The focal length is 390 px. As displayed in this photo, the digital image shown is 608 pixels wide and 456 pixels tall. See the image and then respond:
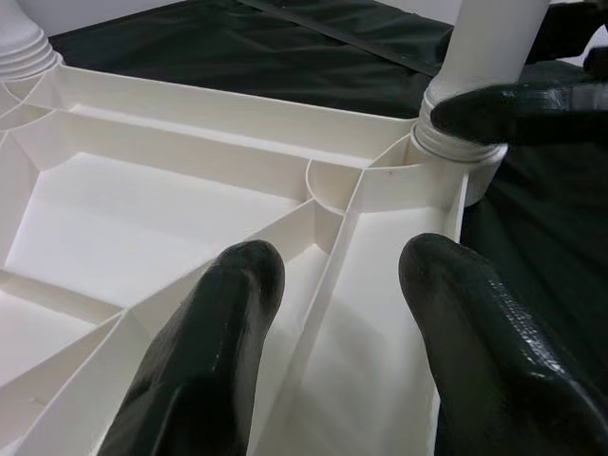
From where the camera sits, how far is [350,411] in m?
0.15

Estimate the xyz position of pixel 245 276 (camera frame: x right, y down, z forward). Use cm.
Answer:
(-1.2, 0.9, 7.5)

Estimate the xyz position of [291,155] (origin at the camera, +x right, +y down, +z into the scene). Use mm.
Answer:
(-9, -43, 223)

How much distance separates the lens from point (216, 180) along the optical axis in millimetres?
249

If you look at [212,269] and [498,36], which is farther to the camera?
[498,36]

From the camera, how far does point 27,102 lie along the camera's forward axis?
26.3cm

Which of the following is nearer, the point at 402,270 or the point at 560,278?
the point at 402,270

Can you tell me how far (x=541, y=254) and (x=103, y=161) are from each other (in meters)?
0.30

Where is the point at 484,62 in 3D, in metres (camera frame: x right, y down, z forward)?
(0.083, -0.079, 0.179)

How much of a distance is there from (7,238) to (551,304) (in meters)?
0.32

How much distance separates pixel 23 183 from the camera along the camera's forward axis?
0.25 metres

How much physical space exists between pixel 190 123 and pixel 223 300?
0.741ft

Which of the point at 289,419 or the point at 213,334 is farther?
the point at 289,419

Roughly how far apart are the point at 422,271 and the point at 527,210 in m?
0.22

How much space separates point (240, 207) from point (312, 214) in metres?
0.05

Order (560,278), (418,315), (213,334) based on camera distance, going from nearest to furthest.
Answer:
(213,334) → (418,315) → (560,278)

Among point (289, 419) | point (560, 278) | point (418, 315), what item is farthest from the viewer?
point (560, 278)

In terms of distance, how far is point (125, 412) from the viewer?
0.194 feet

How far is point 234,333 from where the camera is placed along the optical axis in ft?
0.21

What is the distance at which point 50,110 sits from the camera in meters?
0.26

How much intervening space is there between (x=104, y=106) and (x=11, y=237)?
112mm

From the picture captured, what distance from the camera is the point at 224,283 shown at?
7.1 centimetres

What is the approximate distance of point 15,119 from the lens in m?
0.26
